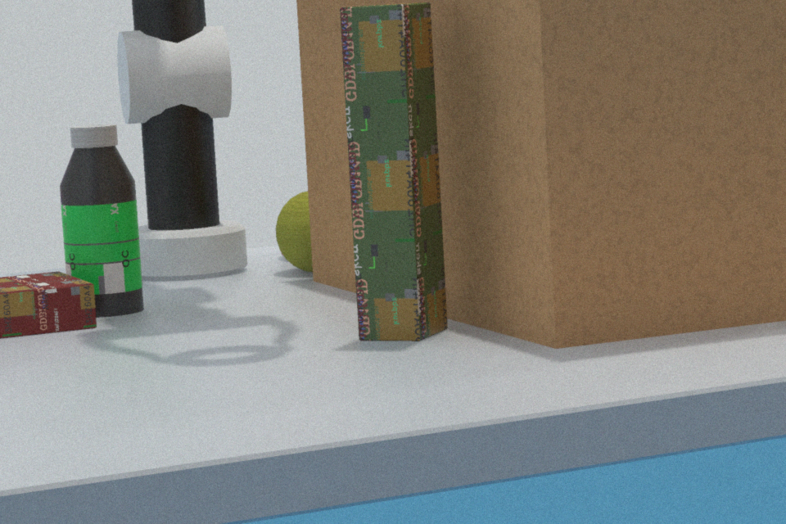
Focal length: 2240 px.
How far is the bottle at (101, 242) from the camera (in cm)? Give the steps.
Real size: about 12.2 cm
Opposite edges: (93, 125), (106, 316)
Apparent size = sqrt((106 - 93)^2 + (316 - 125)^2) = 191 px
Distance from the camera = focal length * real size / apparent size = 2240 * 12.2 / 191 = 143.1 cm
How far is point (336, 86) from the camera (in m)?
1.488
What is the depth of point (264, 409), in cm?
108.4
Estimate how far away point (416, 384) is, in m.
1.130
